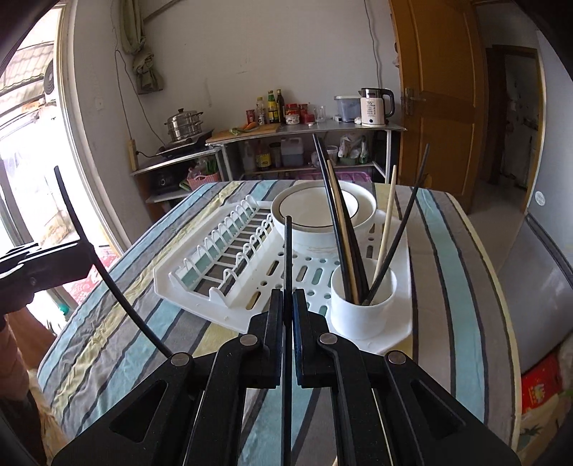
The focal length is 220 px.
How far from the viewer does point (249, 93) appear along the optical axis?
4.498 ft

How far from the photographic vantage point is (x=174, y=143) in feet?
4.126

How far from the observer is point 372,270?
224 mm

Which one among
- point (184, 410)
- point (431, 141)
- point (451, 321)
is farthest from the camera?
point (431, 141)

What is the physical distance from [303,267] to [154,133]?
1.861 metres

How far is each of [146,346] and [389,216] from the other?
35.2 cm

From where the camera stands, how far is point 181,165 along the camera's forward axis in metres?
1.404

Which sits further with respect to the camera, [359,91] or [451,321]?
[359,91]

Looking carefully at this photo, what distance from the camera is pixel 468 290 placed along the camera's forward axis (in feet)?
0.769

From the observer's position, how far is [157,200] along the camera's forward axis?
143.9 centimetres

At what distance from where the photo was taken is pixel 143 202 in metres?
1.433

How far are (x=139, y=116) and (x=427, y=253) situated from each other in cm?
192.5

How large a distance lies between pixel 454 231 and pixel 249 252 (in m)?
0.395

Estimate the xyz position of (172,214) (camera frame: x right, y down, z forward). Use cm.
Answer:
(-30.4, -7.1, 54.2)

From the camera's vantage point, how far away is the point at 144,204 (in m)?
1.442

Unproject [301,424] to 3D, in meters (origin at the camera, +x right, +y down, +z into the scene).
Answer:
(0.016, 0.175, 0.156)

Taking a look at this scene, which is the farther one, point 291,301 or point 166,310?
point 166,310

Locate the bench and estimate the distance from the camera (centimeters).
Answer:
(448, 272), 26.9 centimeters

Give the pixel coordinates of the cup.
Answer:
(362, 305)
